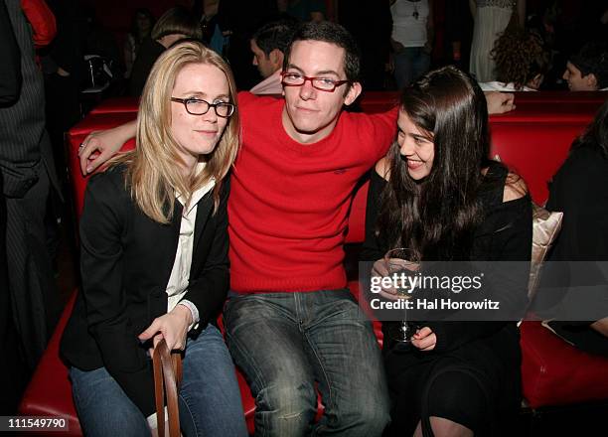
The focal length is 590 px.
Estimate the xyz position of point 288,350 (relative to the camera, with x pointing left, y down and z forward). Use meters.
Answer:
(0.05, 0.42, 1.87)

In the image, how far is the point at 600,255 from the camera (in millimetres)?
2053

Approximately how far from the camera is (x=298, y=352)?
1.89m

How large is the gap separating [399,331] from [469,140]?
0.66m

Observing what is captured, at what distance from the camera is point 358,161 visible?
2125 mm

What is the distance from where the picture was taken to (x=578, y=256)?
6.84 ft

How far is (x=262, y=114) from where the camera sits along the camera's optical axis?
211cm

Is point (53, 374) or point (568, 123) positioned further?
point (568, 123)

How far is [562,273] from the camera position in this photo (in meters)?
2.16

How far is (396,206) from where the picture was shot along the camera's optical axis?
2.04 meters

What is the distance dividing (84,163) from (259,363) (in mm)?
914

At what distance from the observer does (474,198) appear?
1931mm

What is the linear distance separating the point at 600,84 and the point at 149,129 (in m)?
3.15

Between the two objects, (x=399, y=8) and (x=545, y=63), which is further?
(x=399, y=8)

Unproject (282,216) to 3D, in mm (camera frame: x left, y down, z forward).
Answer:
(76, -9, 2105)

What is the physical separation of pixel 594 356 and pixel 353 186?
1072 mm

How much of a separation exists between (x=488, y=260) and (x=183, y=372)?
1062 mm

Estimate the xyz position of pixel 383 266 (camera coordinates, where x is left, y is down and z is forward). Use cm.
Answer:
(-25, 15, 187)

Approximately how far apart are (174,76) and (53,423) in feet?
3.65

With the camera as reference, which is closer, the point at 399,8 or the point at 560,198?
the point at 560,198

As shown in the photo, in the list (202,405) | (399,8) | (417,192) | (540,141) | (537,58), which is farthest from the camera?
(399,8)

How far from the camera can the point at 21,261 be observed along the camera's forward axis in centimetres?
232

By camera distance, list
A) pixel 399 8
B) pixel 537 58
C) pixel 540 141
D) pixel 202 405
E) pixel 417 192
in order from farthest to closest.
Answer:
pixel 399 8, pixel 537 58, pixel 540 141, pixel 417 192, pixel 202 405
